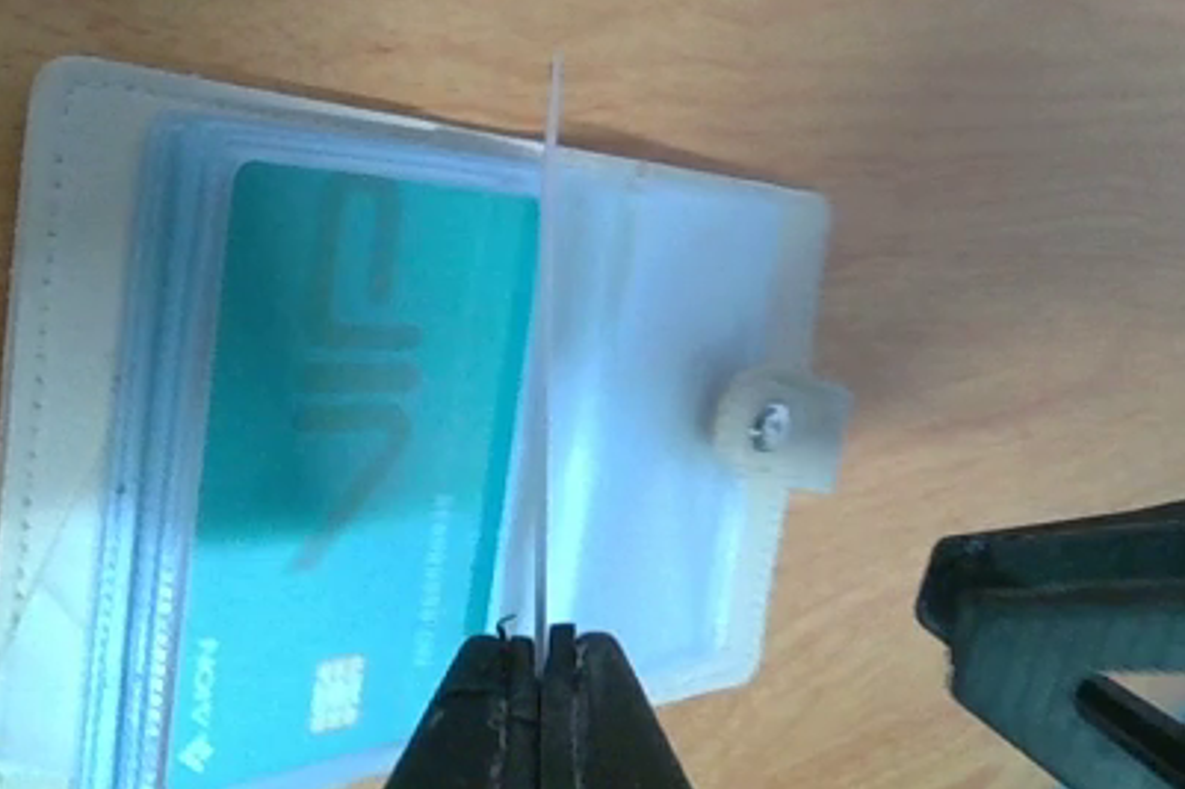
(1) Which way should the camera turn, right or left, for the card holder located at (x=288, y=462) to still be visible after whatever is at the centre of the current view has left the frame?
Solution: left
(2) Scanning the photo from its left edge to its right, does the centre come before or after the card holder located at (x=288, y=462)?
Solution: after
